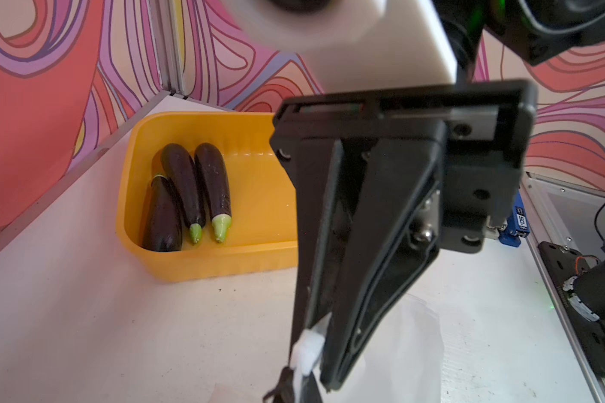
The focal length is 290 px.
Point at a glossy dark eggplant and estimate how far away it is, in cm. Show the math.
Position in the image: (165, 228)
Edge pixels: (149, 211), (180, 216)
Size in the image = sqrt((180 - 149)**2 + (216 - 211)**2) = 31 px
True size ~ 3.8 cm
Distance = focal length * true size / size in the image = 290 * 3.8 / 31 = 35.5 cm
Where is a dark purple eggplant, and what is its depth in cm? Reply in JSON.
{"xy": [211, 167], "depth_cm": 40.9}
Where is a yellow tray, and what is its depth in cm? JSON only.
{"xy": [259, 246], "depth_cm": 31.7}
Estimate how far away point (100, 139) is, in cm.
48.6
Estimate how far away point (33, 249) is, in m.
0.33
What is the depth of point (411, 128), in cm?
9.9
